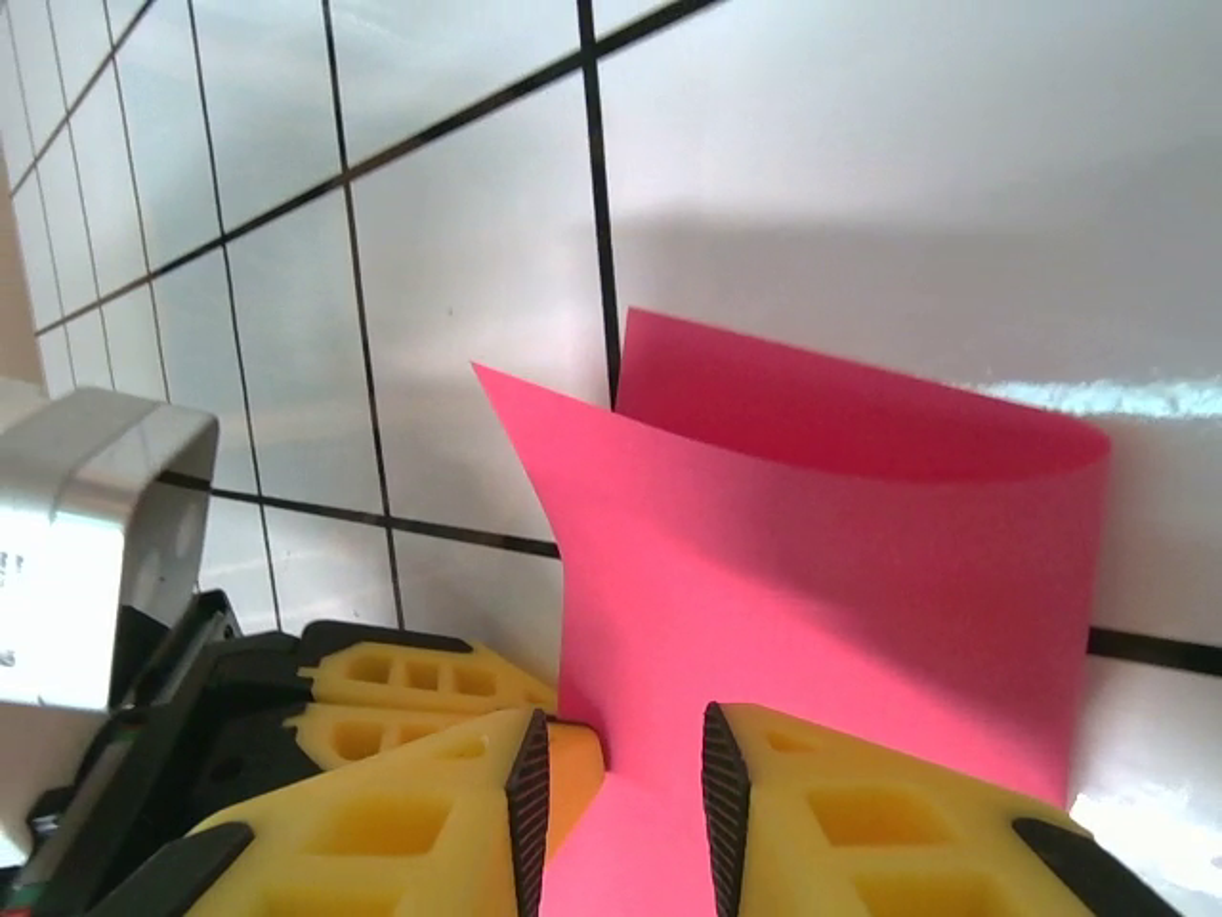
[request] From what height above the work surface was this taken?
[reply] 0.110 m.
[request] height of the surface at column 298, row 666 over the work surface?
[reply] 0.049 m.
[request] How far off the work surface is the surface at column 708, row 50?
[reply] 0.000 m.
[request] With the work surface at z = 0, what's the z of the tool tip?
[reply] 0.049 m.
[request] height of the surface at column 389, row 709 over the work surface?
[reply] 0.039 m.
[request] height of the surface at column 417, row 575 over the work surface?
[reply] 0.000 m.
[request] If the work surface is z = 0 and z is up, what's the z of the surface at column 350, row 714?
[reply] 0.047 m.
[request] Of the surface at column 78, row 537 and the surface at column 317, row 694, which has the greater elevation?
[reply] The surface at column 78, row 537.
